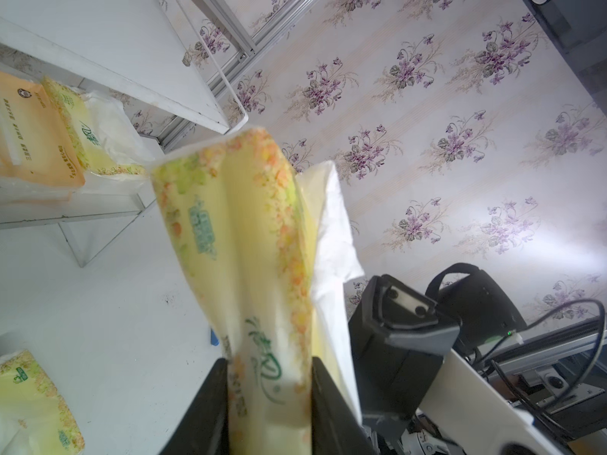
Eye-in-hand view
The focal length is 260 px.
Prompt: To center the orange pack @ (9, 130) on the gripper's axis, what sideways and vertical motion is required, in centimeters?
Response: Aligning the claw with the orange pack @ (9, 130) in gripper coordinates takes 24 centimeters to the left and 5 centimeters up.

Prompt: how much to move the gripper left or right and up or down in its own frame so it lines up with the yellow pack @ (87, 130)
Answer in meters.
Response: Go 0.22 meters to the left and 0.04 meters up.

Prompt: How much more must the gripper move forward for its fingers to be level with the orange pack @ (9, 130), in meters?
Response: 0.18 meters along the approach axis.

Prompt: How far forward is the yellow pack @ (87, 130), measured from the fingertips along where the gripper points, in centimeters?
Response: 26 centimeters ahead.

